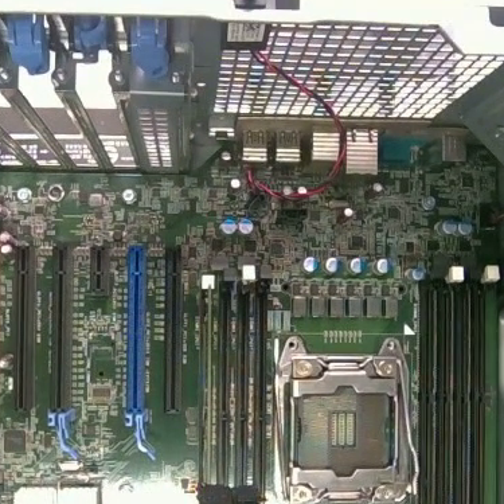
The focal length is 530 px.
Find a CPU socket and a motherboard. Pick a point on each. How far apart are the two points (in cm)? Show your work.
CPU socket: at (344, 446), depth: about 29.8 cm
Motherboard: at (153, 339), depth: about 29.9 cm
Gap across the image: about 12.4 cm
Depth gap = 29.9 - 29.8 = 0.1 cm
Total distance = sqrt(gap across the image^2 + depth gap^2) = sqrt(12.4^2 + 0.1^2) = 12.4 cm
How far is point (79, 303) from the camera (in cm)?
29.7
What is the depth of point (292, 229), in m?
0.30
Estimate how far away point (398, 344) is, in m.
0.30
